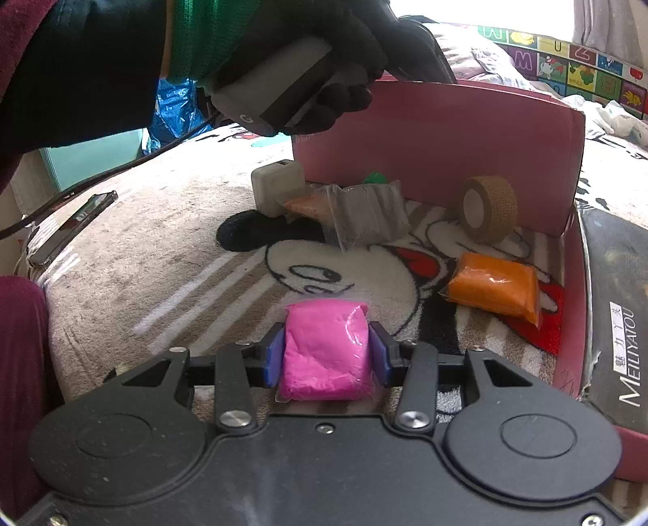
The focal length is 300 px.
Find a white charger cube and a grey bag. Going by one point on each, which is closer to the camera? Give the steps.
White charger cube: at (277, 188), depth ≈ 24.8 cm
Grey bag: at (368, 212), depth ≈ 20.2 cm
Comparison: 20.2 < 24.8
Answer: grey bag
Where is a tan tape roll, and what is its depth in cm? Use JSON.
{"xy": [489, 208], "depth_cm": 17.6}
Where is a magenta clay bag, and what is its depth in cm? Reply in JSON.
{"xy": [325, 349], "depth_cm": 11.3}
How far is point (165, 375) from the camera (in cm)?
7.6
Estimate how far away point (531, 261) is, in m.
0.18
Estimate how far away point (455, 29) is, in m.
0.98
